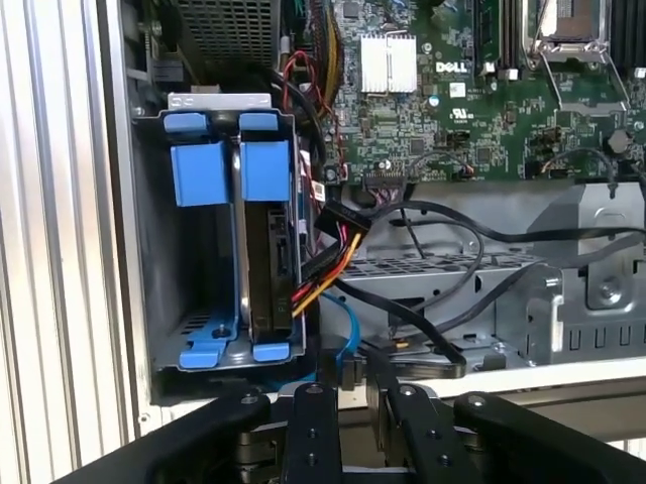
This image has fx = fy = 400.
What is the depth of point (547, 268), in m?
0.203
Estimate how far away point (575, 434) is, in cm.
8.9
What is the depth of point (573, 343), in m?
0.268
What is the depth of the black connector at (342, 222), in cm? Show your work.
Actual span ≈ 2.2 cm
Edges: (321, 212), (364, 234)
Apparent span = √((364 − 321)² + (234 − 212)²) = 48 px
Distance = focal length × actual span ÷ apparent span = 400 × 2.2 ÷ 48 = 18.3 cm
